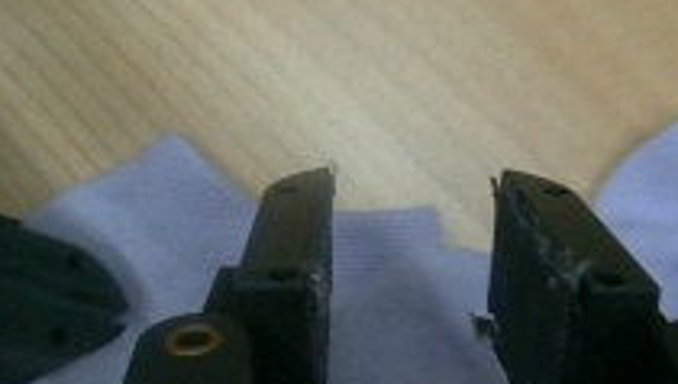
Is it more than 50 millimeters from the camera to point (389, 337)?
Yes
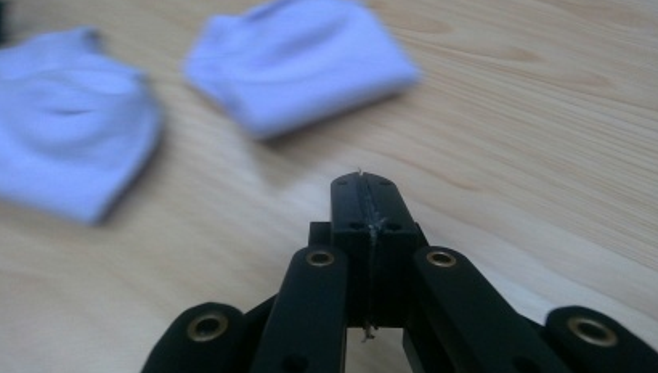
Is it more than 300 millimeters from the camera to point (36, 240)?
No
